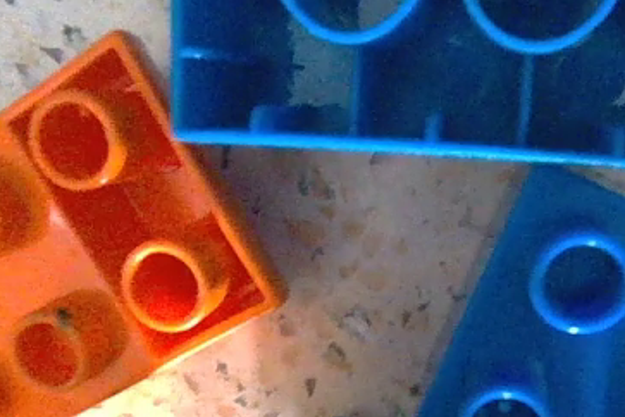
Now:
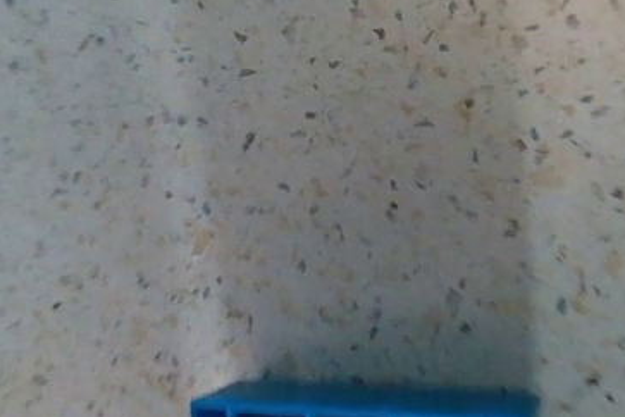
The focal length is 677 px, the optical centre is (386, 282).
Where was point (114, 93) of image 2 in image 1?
out of view
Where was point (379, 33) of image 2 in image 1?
out of view
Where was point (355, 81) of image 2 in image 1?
out of view
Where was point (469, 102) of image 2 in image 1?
out of view
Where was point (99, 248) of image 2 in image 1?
out of view
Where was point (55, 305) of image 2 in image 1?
out of view
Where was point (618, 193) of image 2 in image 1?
out of view
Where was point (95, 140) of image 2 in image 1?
out of view
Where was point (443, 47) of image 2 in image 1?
out of view
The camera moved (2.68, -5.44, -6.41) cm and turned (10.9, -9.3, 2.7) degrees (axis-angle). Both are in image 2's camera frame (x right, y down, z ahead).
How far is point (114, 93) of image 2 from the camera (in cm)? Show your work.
Match in image 1: out of view, so can't triangulate
Depth by eye: about 15.3 cm
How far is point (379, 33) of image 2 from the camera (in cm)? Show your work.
Match in image 1: out of view, so can't triangulate
Depth by eye: about 13.4 cm
